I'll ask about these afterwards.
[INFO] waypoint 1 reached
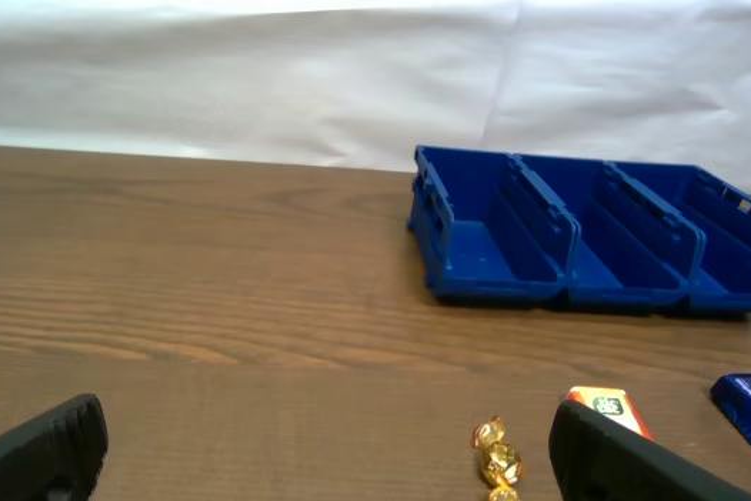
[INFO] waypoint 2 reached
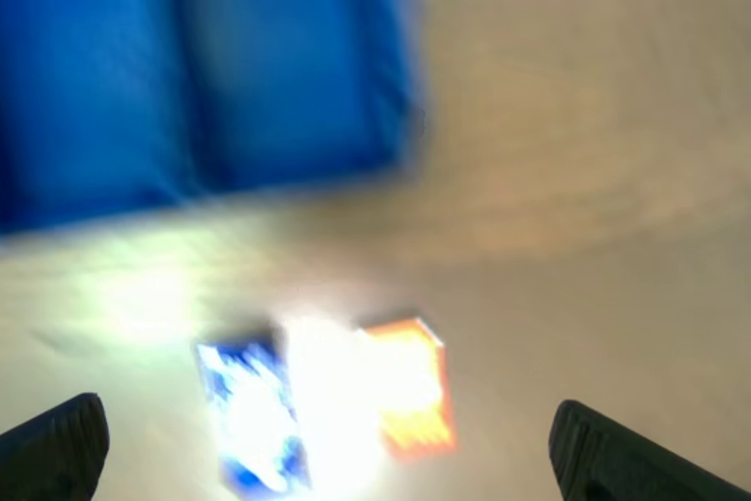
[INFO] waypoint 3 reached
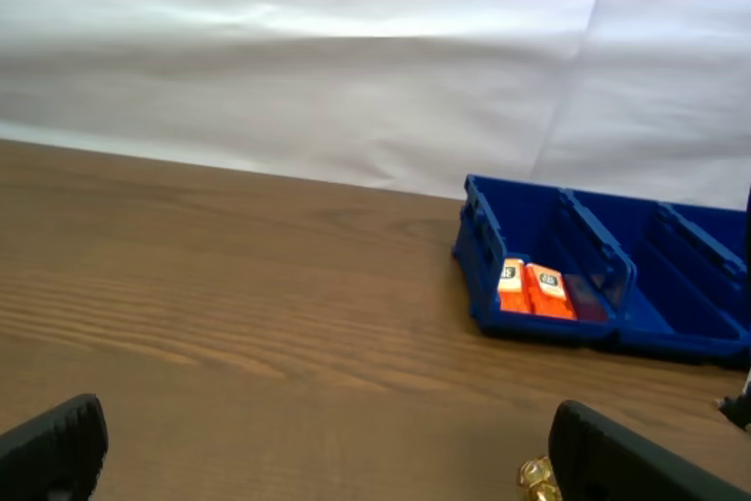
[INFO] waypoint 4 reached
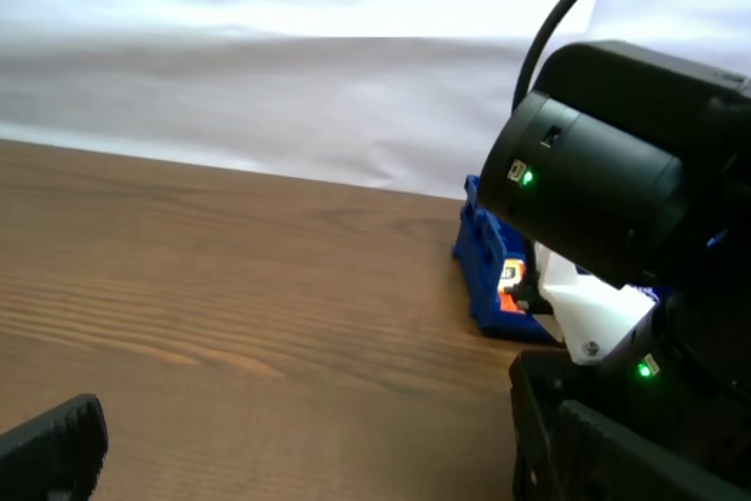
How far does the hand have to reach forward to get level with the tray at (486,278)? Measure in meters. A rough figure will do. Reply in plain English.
Along the tool axis, the tray at (486,278) sits beyond the tool tip by 0.27 m.
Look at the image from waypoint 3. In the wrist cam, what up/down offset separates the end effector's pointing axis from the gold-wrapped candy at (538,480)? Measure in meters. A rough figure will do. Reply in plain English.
In the tool frame, the up-or-down offset from the tool line to the gold-wrapped candy at (538,480) is 0.16 m down.
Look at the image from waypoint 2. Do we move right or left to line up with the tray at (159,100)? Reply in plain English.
With the gripper as reference, the tray at (159,100) sits to the left.
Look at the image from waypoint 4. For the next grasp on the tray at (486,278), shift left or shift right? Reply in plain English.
To center on the tray at (486,278), the arm must translate right.
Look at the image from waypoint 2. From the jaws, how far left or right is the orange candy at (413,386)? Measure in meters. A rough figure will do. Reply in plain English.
Laterally, the orange candy at (413,386) lies away from the gripper tips by 0.05 m right.
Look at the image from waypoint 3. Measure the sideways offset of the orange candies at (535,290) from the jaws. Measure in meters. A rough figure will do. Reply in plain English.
Relative to the jaws, the side-to-side position of the orange candies at (535,290) is 0.17 m right.
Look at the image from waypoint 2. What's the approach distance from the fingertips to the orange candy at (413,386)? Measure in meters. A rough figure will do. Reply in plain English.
The gripper's remaining advance to be level with the orange candy at (413,386) is 0.14 m.
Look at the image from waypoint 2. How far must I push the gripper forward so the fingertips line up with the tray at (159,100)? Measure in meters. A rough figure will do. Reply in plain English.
The forward offset of the tray at (159,100) from the gripper's fingertips along the gripper's axis is 0.18 m.
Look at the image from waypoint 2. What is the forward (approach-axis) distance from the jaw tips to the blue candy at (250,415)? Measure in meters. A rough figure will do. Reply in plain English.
Along where the gripper points, the separation between its tips and the blue candy at (250,415) is 0.11 m.
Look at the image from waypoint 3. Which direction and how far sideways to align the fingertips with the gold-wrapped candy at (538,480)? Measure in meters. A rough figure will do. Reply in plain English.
Centering the tool tip on the gold-wrapped candy at (538,480) calls for a sideways translation of 0.12 m right.
